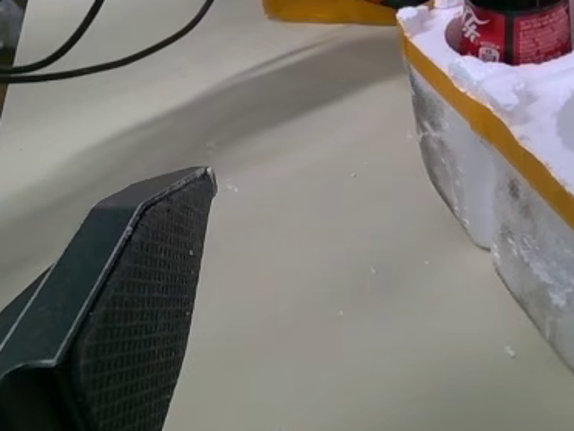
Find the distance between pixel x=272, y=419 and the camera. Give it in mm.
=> I'd say 273 millimeters.
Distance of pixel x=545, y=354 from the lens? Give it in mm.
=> Looks like 267 millimeters.
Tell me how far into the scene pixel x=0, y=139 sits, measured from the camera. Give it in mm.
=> I'd estimate 477 millimeters.
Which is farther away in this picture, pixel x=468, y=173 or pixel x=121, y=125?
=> Pixel x=121, y=125 is the farther one.
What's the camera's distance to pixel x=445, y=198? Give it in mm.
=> Maybe 329 millimeters.
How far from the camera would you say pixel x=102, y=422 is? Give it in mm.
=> 66 millimeters or so.
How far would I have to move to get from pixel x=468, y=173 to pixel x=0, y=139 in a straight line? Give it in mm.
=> I get 365 millimeters.
